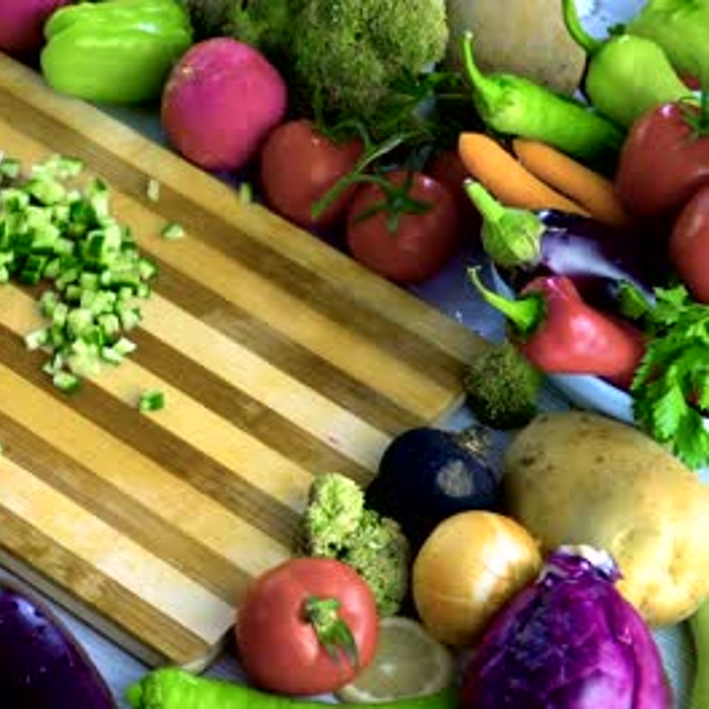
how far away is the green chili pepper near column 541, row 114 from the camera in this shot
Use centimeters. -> 171
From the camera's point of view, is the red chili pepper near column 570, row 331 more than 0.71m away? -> yes
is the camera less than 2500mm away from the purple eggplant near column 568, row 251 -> yes
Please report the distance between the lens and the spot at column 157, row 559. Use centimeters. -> 153
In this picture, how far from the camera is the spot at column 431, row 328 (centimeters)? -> 168
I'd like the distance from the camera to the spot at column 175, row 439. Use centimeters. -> 159
